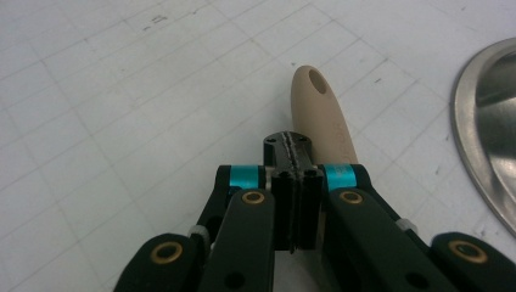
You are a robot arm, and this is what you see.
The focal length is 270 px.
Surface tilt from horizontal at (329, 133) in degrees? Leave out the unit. 5
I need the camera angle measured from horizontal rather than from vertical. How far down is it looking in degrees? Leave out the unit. 64
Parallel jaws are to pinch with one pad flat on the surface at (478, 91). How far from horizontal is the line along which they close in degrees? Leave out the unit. 88
